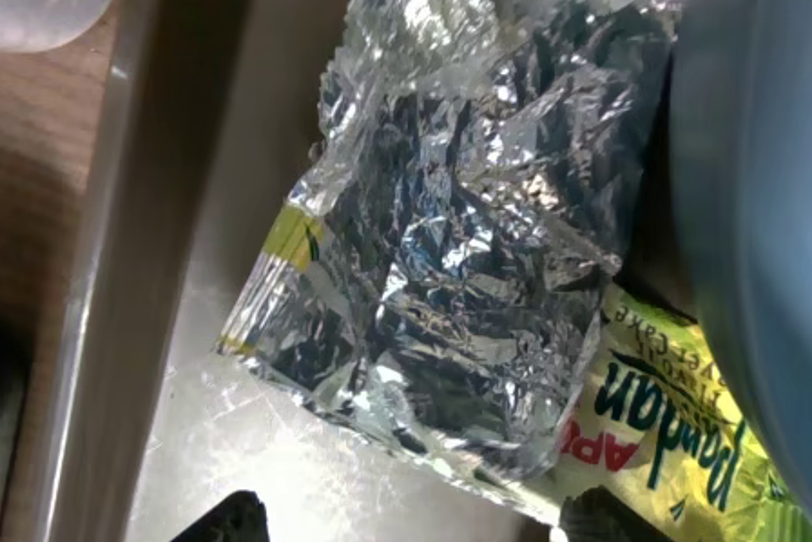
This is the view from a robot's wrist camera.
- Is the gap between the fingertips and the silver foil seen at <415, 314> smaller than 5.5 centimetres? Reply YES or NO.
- YES
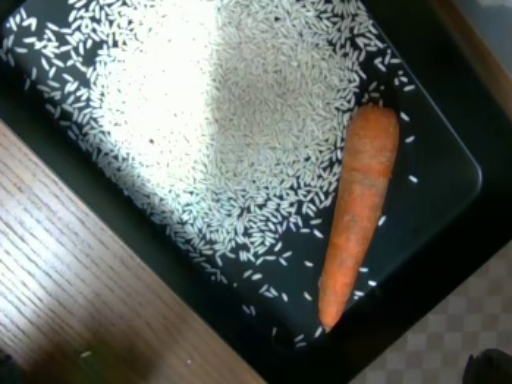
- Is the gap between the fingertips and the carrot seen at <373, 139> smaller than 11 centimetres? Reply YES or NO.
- NO
